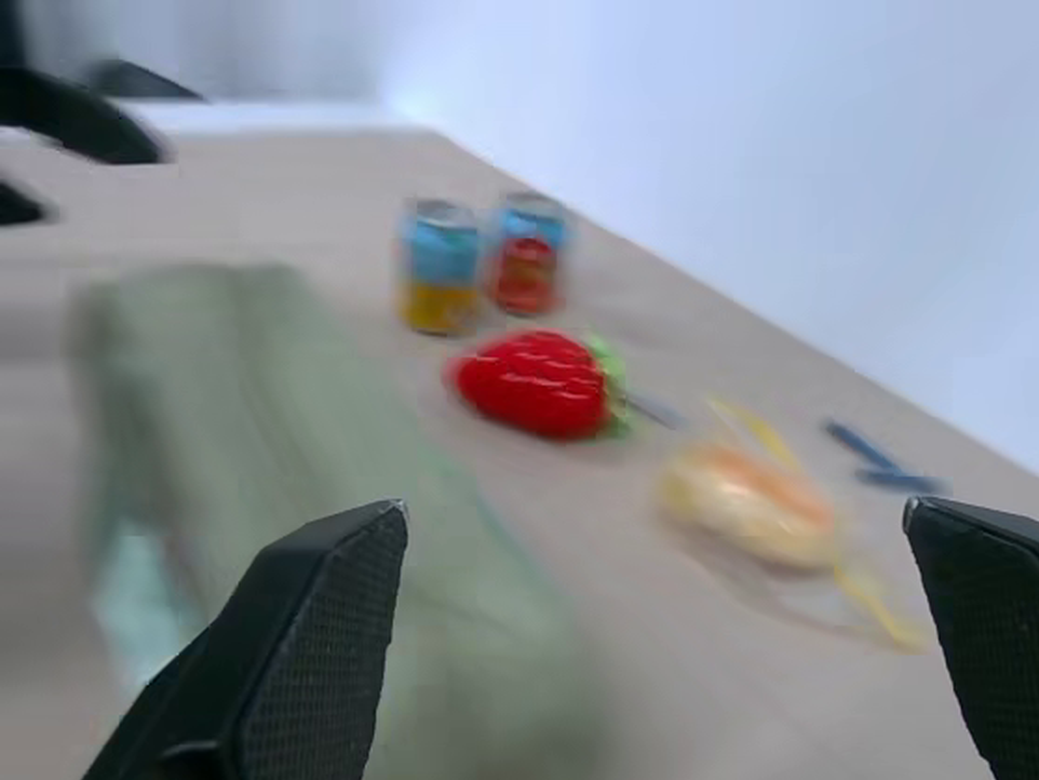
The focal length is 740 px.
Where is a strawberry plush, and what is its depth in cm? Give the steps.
Position in the image: (544, 382)
Opposite edges: (453, 384), (620, 384)
Size in pixels = 620 − 453 = 167 px
True size ≈ 11.1 cm
Distance from the camera = focal length × true size ÷ size in pixels = 740 × 11.1 ÷ 167 = 49.2 cm
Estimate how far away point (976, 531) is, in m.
0.08
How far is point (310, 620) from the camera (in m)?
0.07
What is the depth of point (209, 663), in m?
0.06
